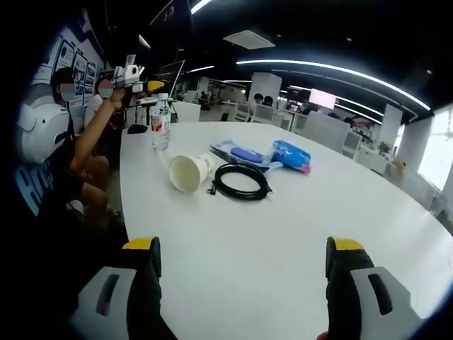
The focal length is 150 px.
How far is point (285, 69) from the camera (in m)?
3.784
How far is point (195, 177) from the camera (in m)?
0.267
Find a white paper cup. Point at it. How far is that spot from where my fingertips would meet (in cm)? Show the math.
Where the fingertips would meet: at (247, 231), depth ≈ 12.8 cm
White paper cup: at (190, 171), depth ≈ 26.8 cm
Forward = object depth − fingertip depth = 26.8 − 12.8 = 14.0 cm
Right of the fingertips ≈ -9.4 cm
Down from the fingertips ≈ -5.5 cm
Total distance = √(forward² + right² + down²) = √(14.0² + (-9.4)² + (-5.5)²) = 17.7 cm
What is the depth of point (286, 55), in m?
3.079
